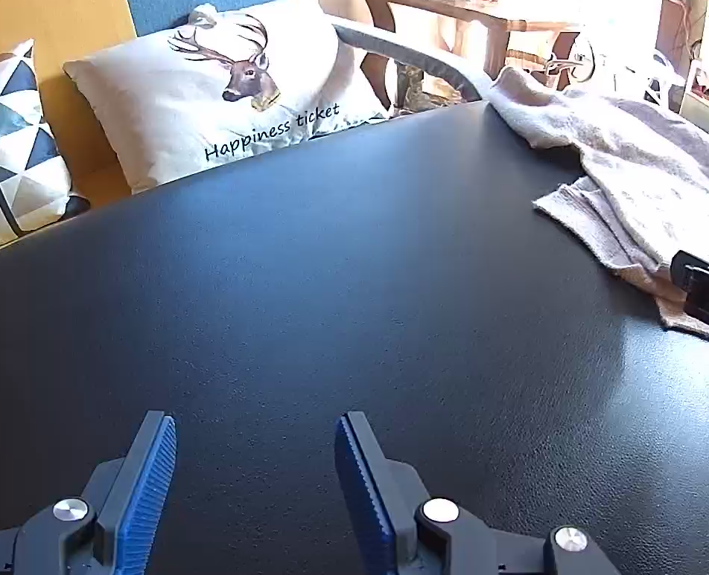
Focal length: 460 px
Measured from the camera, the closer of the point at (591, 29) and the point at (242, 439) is the point at (242, 439).
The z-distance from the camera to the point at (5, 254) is 11.6in.
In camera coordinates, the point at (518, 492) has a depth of 7.8in.
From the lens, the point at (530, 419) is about 8.9in away.
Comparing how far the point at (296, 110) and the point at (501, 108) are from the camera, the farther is the point at (296, 110).
